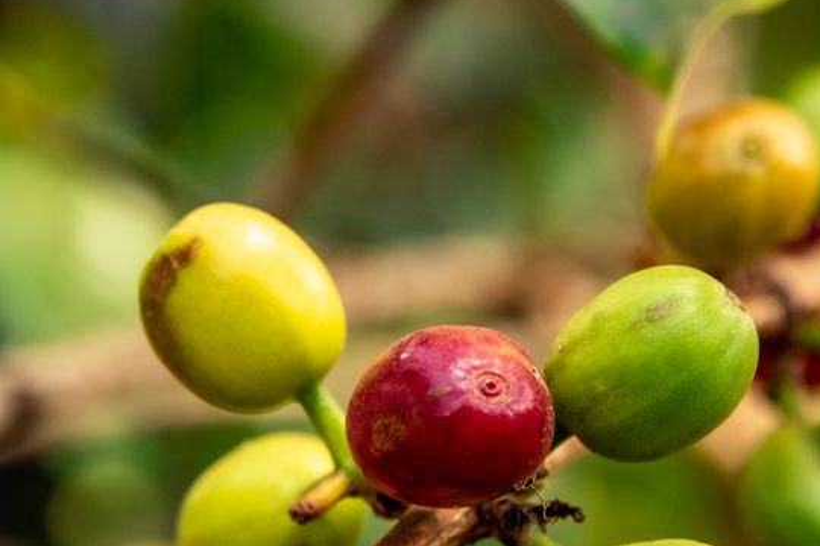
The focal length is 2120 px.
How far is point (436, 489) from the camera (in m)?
0.13
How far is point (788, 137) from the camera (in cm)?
18.2
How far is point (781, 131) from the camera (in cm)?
18.2
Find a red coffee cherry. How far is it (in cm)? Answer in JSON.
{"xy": [450, 417], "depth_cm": 13.4}
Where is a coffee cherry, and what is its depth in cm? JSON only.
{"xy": [240, 308], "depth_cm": 14.7}
